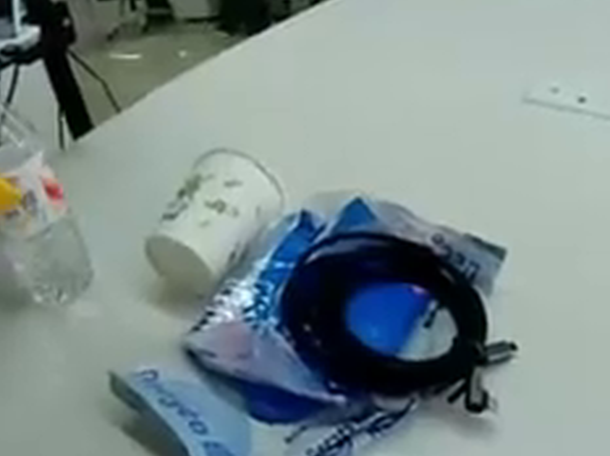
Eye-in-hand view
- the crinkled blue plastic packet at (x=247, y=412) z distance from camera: 276 mm
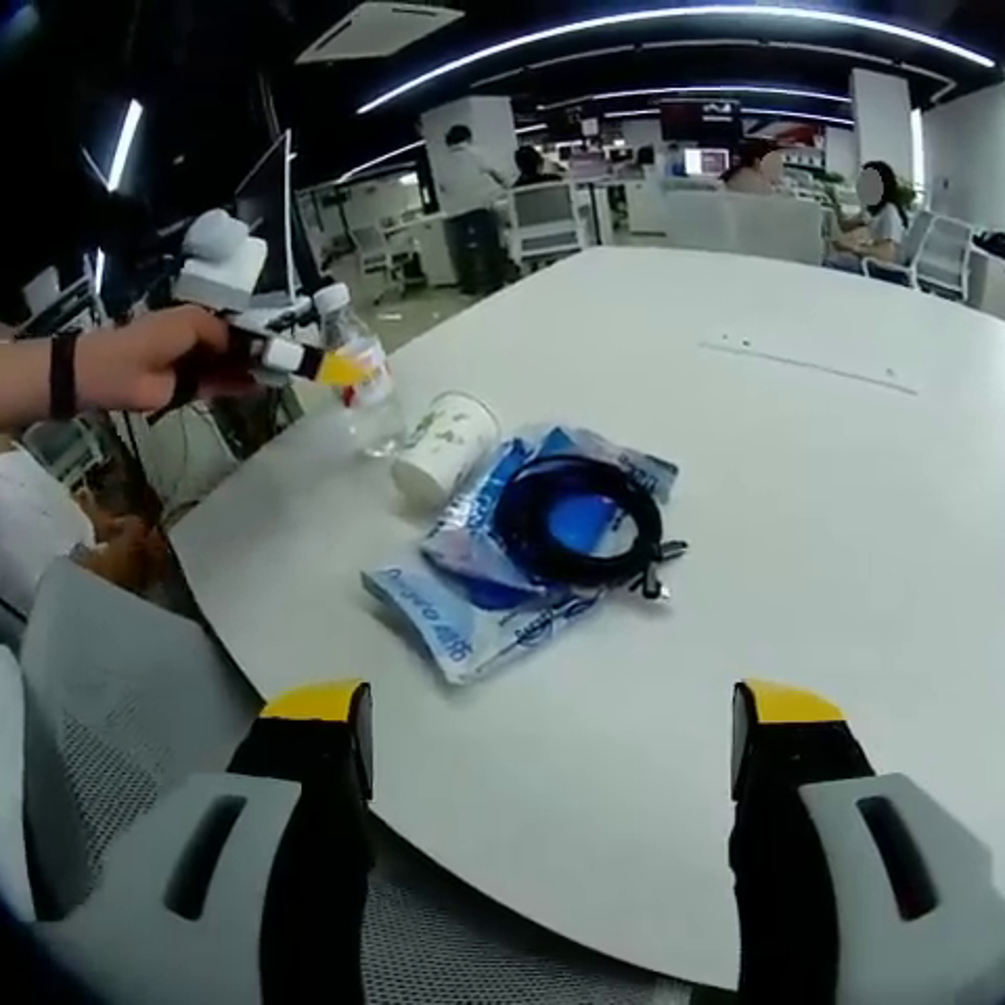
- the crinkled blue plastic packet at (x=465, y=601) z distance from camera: 274 mm
